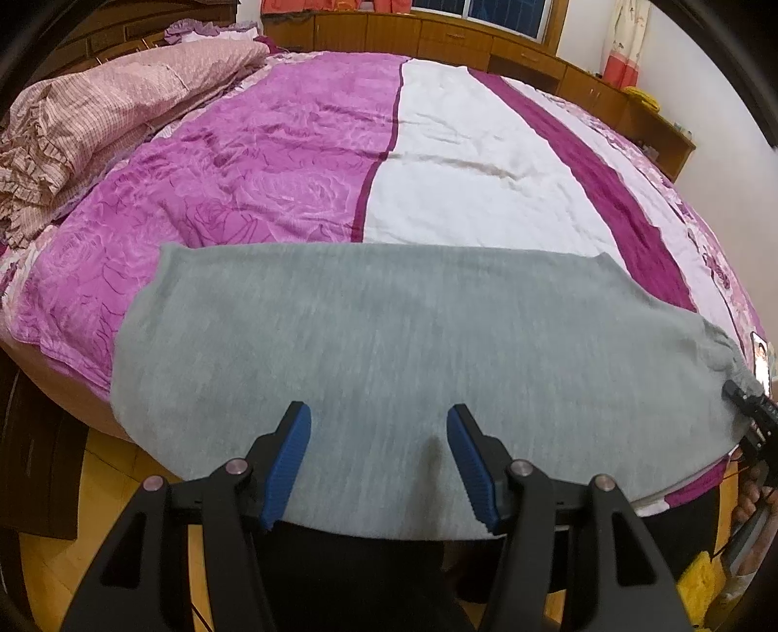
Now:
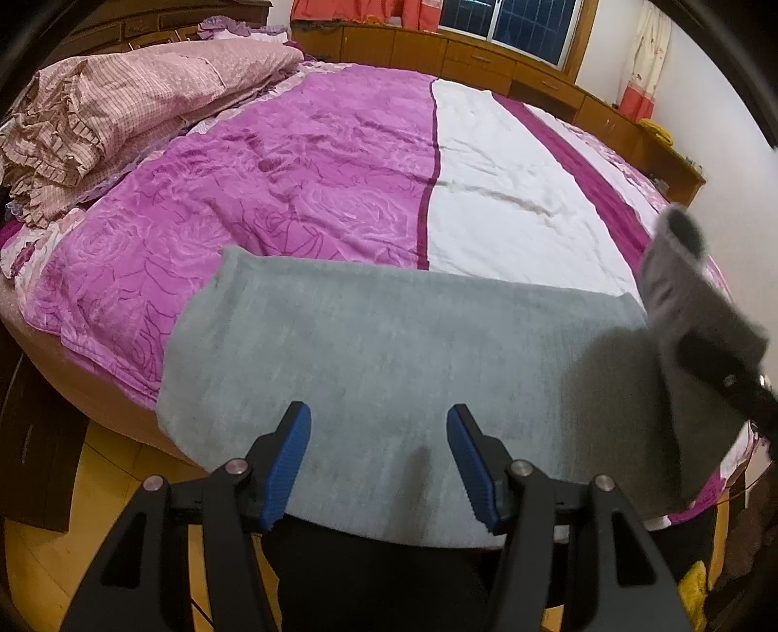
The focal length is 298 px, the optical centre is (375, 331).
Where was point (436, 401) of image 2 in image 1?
[355, 378]
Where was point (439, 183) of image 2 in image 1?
[391, 156]
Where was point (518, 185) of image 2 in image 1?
[482, 151]
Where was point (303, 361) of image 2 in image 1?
[223, 345]
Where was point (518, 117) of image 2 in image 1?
[492, 89]
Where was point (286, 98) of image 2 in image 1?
[250, 92]
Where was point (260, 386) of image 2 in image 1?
[185, 371]
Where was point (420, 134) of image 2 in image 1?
[380, 112]
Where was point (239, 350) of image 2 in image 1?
[169, 339]
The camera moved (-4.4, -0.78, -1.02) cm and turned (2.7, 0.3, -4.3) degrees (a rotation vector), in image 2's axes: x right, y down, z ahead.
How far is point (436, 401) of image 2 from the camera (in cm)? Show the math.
Same point in image 1: (355, 378)
Lens distortion: small
Without the rotation = (355, 378) rotated by (-2.7, -0.3, 4.3) degrees = (349, 391)
Parallax in x = 349 − 436 = -87 px
Pixels from centre = 349 − 375 = -26 px
Depth = (focal length × move right − pixels from centre × move ahead) / parallax = (298 × (-4.4) − (-26) × (-1.02)) / (-87) = (-1311.2 − 26.52) / (-87) = -1337.72 / (-87) = 15.4 cm
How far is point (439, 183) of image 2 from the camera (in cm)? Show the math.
Same point in image 1: (391, 156)
Lens distortion: too large to triangulate
Depth ≈ 31.1 cm
